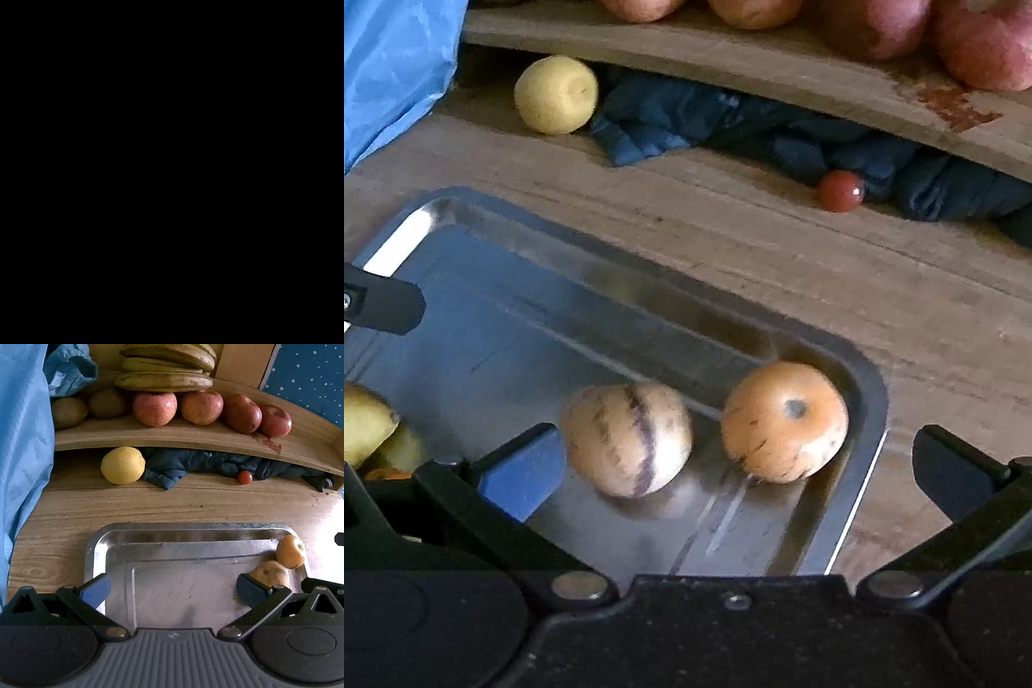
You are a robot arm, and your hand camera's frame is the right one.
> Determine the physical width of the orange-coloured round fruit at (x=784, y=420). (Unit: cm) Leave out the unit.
4.8
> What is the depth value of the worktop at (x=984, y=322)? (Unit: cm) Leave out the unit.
26.7
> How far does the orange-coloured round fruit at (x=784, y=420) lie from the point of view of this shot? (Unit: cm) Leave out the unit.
19.7
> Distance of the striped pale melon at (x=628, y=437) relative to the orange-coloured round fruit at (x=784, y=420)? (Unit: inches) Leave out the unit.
2.3
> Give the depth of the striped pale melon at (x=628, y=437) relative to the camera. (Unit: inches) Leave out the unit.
7.3
